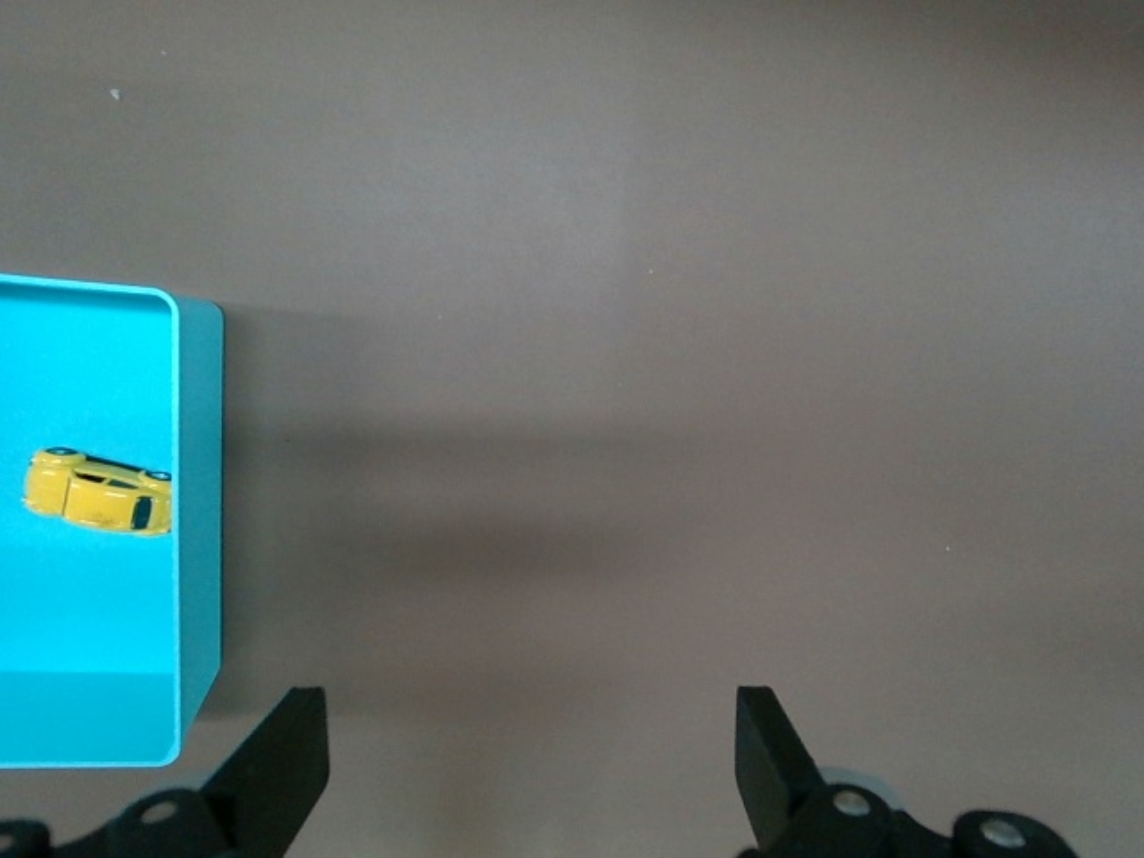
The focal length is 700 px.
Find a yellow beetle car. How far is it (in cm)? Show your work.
Position in the image: (97, 492)
Opposite edges: (92, 526), (109, 460)
Size in the image = √((109 − 92)² + (526 − 460)²) = 68 px
Actual size ≈ 5.1 cm
Depth = focal length × actual size ÷ size in the image = 700 × 5.1 ÷ 68 = 52.5 cm
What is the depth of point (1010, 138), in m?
0.558
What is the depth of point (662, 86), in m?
0.516
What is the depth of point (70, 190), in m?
0.482
